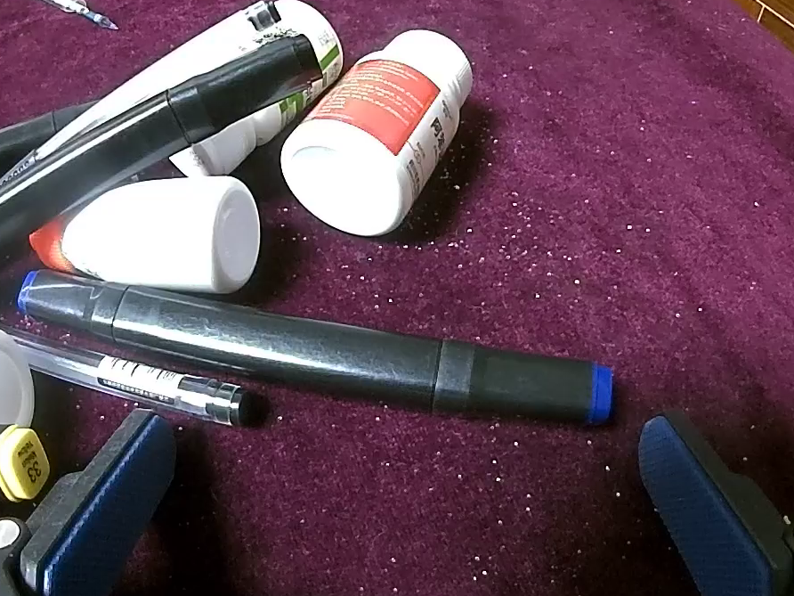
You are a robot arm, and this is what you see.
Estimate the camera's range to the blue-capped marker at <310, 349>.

0.13 meters

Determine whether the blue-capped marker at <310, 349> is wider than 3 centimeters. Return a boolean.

False

